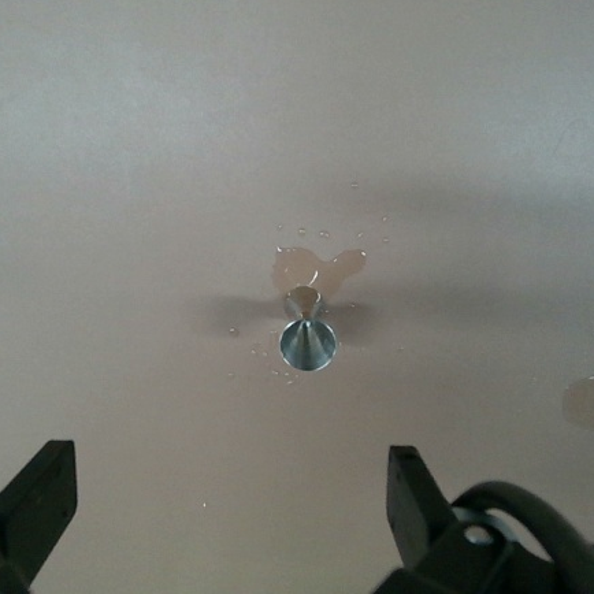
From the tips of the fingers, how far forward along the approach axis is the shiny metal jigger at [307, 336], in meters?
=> approximately 0.291 meters
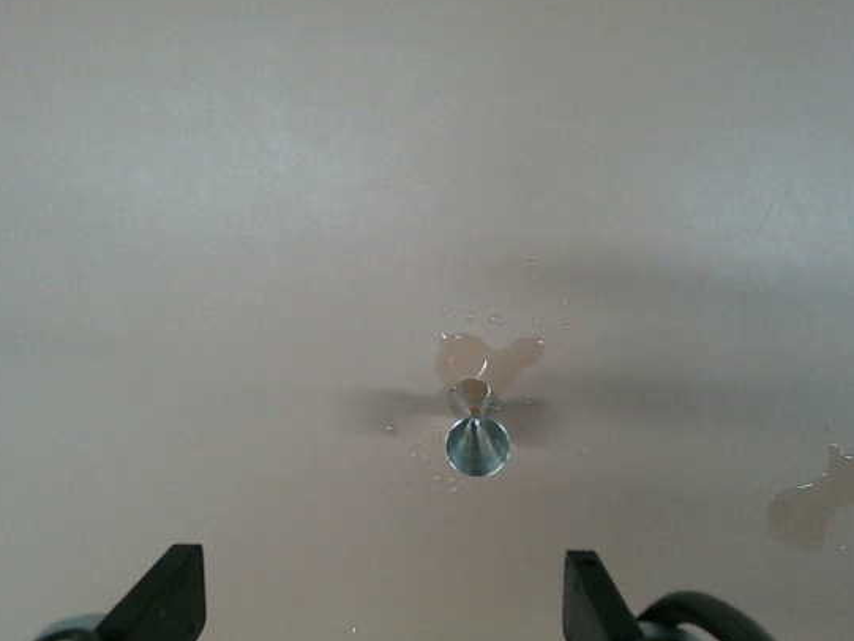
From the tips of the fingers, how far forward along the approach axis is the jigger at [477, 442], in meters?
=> approximately 0.290 meters
